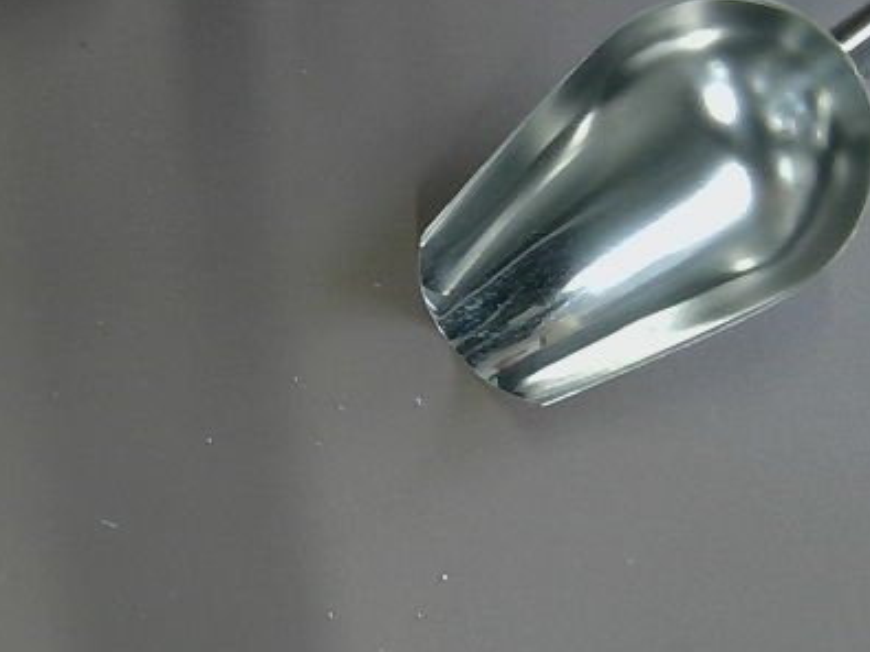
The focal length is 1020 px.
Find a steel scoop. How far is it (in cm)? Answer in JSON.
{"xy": [653, 190], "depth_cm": 32.4}
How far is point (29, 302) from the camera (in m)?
0.359
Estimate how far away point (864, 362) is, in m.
0.348
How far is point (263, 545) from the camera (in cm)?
36.0
